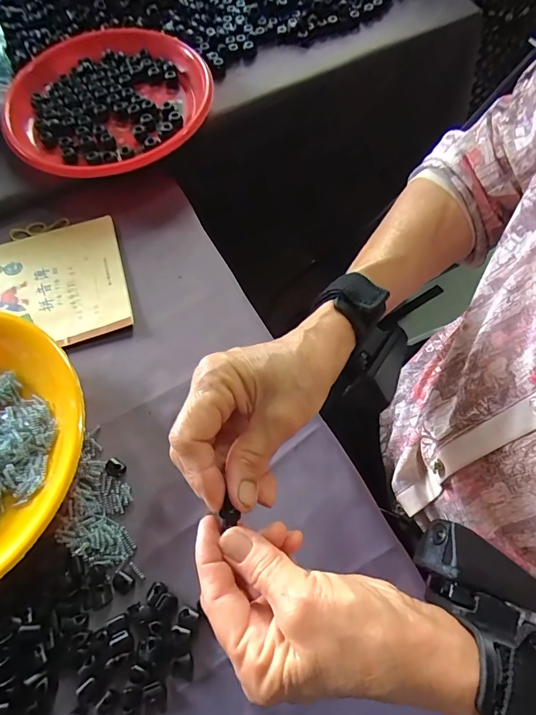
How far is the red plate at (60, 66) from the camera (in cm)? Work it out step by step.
Endpoints: (3, 103), (212, 103)
Real size ≈ 23.5 cm
Size in the image = 212 − 3 = 209 px
Focal length ≈ 400 px
Depth = focal length × real size / size in the image = 400 × 23.5 / 209 = 45.0 cm
